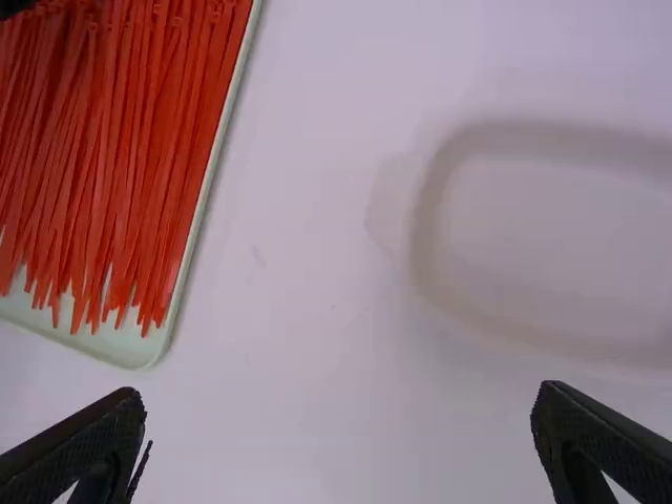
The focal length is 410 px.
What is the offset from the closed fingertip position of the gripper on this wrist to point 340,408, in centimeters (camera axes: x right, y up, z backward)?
(0.2, -7.6, -20.4)

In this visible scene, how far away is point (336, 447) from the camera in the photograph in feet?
0.978

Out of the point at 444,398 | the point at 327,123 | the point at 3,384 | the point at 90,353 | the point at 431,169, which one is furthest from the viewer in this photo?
the point at 3,384

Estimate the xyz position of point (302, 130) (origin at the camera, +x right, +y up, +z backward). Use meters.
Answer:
(-0.027, 0.097, -0.318)

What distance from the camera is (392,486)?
0.287m

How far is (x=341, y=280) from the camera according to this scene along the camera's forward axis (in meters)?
0.304

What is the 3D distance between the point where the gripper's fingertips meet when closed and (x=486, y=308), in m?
0.209

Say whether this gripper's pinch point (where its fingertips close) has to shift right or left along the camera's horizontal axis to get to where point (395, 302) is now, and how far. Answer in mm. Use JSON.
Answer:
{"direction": "right", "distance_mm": 41}

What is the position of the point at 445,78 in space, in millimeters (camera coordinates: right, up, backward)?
(78, 128, -294)

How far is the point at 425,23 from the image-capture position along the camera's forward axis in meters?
0.300

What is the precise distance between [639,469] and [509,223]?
231mm

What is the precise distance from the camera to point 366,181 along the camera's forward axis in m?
0.304

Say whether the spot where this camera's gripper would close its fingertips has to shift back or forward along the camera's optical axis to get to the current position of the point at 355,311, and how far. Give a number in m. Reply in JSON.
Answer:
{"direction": "forward", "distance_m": 0.206}

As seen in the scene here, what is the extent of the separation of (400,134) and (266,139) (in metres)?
0.105

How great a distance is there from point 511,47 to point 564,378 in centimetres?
22.7

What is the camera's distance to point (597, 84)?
270 mm

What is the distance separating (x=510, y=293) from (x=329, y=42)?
23.0cm

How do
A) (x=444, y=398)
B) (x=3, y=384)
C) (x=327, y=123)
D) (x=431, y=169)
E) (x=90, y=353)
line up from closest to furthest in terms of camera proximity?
(x=431, y=169) < (x=444, y=398) < (x=327, y=123) < (x=90, y=353) < (x=3, y=384)

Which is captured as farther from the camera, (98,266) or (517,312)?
(98,266)

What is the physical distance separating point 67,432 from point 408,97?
289 mm

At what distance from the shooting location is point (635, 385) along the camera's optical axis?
0.255 metres

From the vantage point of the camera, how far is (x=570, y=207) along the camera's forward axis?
26.8 cm

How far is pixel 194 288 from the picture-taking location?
1.090 ft

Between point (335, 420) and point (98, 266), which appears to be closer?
point (335, 420)

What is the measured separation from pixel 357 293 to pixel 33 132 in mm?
329

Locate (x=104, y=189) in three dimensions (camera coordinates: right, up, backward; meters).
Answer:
(-0.197, 0.057, -0.345)
